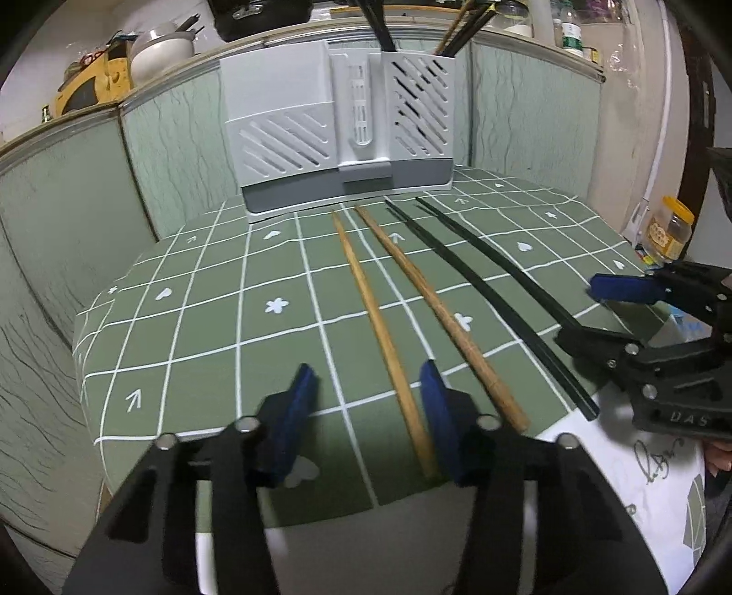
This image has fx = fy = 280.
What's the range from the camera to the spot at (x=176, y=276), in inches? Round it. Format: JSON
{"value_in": 8}
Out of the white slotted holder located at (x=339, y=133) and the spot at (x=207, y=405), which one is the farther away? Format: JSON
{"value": "white slotted holder located at (x=339, y=133)"}
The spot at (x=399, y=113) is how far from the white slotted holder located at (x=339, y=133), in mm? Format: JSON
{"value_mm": 66}
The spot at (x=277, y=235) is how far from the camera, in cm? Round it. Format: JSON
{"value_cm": 24}
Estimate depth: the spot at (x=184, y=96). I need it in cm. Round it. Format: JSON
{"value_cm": 43}
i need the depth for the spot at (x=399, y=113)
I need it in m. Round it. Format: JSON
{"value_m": 0.24}
